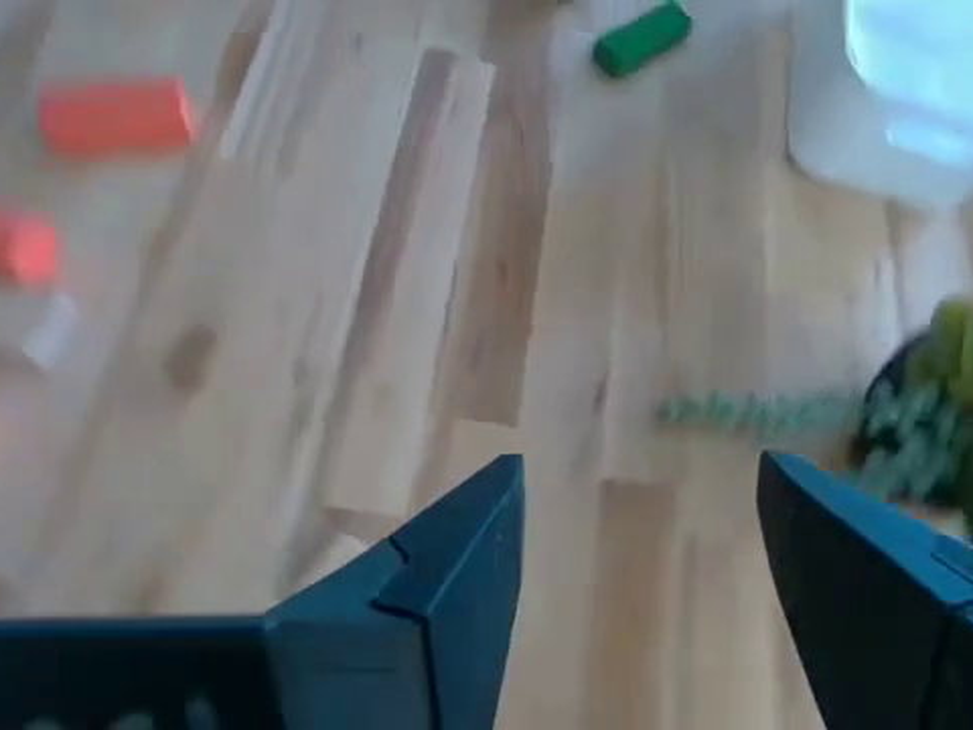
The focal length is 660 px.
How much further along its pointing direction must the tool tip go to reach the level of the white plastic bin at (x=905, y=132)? 31.2 cm.
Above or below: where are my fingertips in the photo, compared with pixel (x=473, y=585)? Above.
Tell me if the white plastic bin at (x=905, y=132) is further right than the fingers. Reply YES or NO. YES.
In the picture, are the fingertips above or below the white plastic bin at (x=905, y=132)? Below.
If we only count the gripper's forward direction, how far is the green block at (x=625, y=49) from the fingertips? Roughly 37.3 cm.
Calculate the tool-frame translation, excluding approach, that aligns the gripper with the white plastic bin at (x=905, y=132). Right 17.6 cm, up 4.8 cm.
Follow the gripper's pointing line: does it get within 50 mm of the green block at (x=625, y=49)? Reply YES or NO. NO.
